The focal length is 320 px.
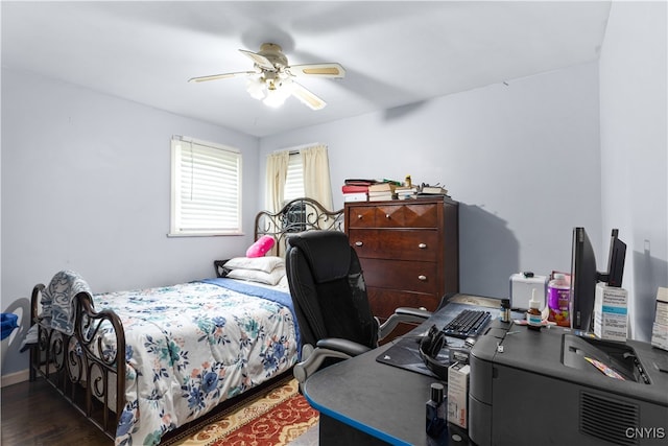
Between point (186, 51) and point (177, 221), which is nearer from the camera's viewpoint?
point (186, 51)

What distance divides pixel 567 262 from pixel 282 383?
253 cm

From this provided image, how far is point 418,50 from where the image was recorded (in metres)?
2.33

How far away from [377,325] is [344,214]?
1330mm

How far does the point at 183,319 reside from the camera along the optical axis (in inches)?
88.6

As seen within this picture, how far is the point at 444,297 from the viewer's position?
88.1 inches

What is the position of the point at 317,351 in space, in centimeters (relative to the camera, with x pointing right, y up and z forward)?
(-7, -54, 135)

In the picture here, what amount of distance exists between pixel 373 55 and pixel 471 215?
163cm

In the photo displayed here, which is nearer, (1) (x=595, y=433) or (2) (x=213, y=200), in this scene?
(1) (x=595, y=433)

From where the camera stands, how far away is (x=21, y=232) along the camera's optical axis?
2652 millimetres

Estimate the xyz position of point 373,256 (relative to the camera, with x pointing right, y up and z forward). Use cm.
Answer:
(35, -30, 285)

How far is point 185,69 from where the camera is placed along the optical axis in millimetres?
2613

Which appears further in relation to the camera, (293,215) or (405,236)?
(293,215)

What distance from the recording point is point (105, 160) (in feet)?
10.3

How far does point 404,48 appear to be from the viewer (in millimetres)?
2305

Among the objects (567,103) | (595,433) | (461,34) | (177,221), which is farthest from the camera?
(177,221)

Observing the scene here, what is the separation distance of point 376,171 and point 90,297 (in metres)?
2.70

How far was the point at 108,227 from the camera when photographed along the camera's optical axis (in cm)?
313

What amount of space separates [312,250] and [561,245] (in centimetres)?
213

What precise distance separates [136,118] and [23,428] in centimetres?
271

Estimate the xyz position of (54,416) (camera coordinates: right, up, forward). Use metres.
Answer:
(-1.90, -1.32, 2.19)

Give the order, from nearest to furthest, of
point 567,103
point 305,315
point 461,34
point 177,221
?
point 305,315, point 461,34, point 567,103, point 177,221

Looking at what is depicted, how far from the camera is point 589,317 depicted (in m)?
1.15
